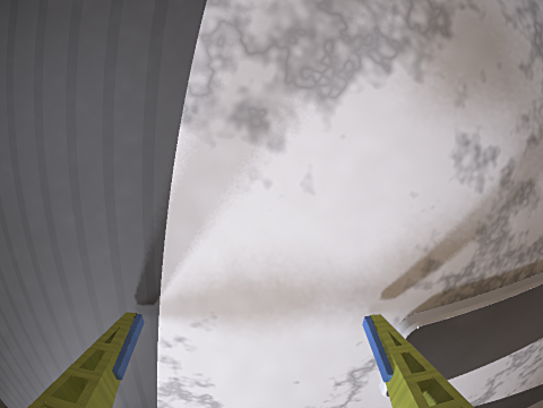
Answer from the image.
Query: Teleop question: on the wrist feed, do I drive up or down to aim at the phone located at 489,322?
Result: Down.
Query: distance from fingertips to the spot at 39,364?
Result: About 5.8 in.
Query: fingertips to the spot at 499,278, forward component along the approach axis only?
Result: About 0.2 in.
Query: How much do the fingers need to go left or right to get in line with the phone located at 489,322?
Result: 4.7 in to the right.
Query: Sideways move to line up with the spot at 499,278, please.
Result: 4.7 in to the right.
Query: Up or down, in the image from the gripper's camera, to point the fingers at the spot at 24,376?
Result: Down.
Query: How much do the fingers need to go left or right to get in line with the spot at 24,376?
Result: 6.5 in to the left.
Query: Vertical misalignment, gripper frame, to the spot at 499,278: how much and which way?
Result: 0.3 in up.
